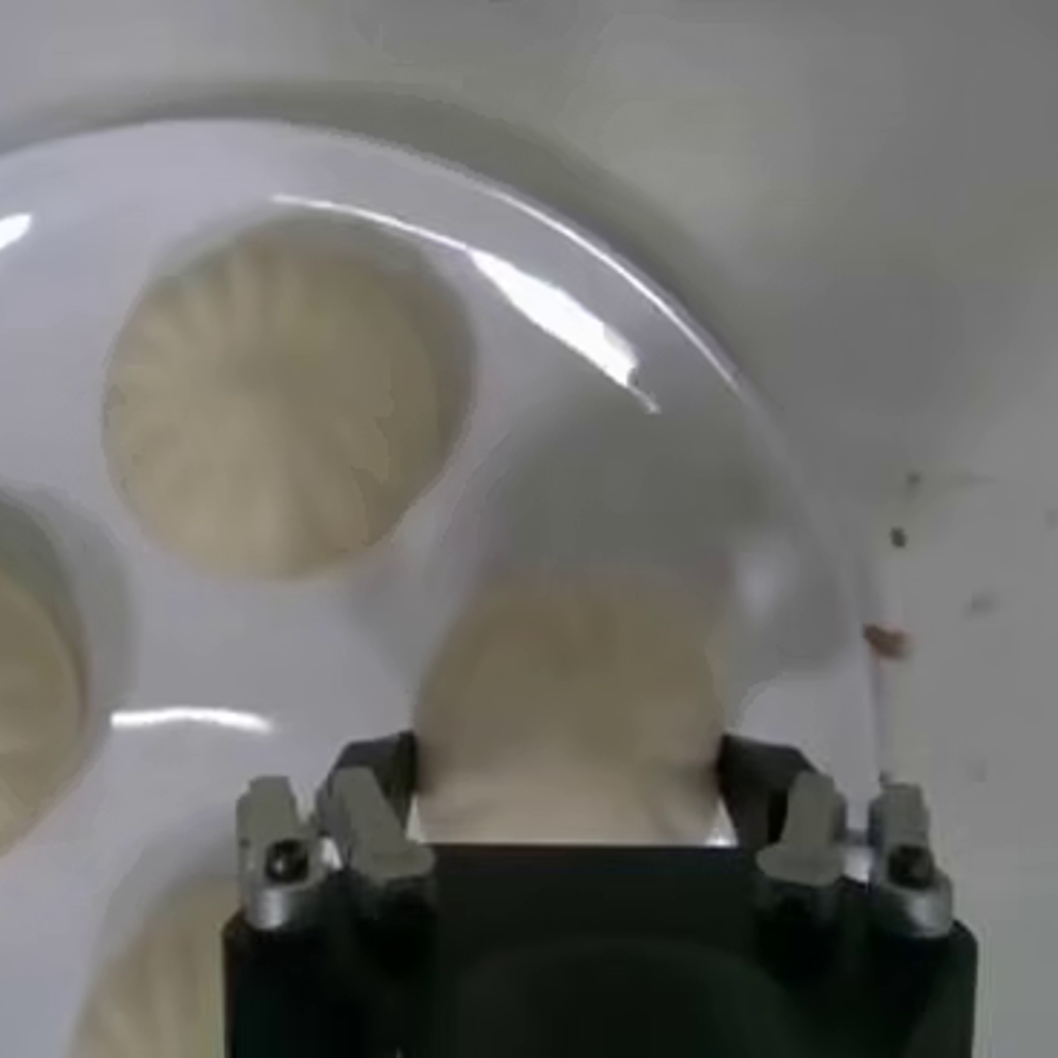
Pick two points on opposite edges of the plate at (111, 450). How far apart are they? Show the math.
Actual size ≈ 17.7 cm
Endpoints: (16, 152), (232, 828)
Size in the image = √((232 − 16)² + (828 − 152)²) = 710 px
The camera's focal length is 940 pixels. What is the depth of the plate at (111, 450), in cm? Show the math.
Distance = focal length × actual size / size in the image = 940 × 17.7 / 710 = 23.4 cm
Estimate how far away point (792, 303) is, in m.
0.26
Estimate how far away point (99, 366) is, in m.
0.24
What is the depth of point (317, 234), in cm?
23.5
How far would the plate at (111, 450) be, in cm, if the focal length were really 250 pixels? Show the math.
Distance = focal length × actual size / size in the image = 250 × 17.7 / 710 = 6.2 cm
